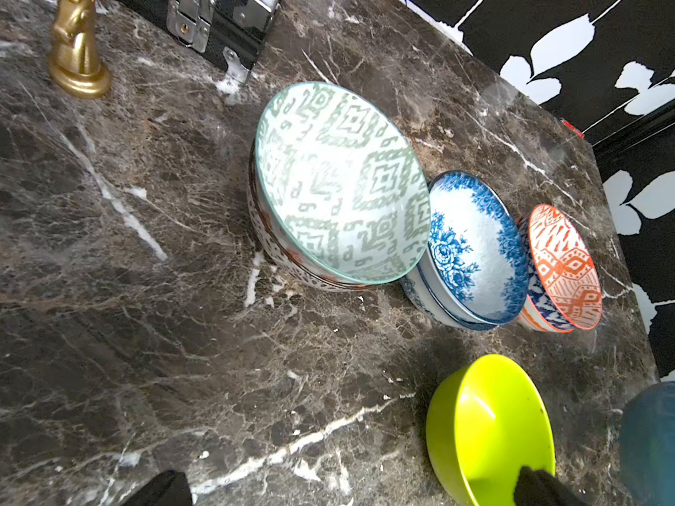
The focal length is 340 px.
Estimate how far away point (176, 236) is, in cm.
20.8
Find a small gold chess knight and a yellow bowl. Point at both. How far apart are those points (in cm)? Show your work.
Small gold chess knight: pixel (76, 68), depth ≈ 18.4 cm
Yellow bowl: pixel (487, 427), depth ≈ 28.6 cm
Offset across the image ≈ 34.4 cm
Depth offset = 28.6 - 18.4 = 10.2 cm
Straight-line distance = sqrt(offset across the image^2 + depth offset^2) = sqrt(34.4^2 + 10.2^2) = 35.9 cm
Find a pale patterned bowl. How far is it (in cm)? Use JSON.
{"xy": [339, 169], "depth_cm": 24.1}
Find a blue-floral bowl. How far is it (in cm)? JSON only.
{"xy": [480, 255], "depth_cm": 30.6}
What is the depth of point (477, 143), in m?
0.441
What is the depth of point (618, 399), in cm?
45.6
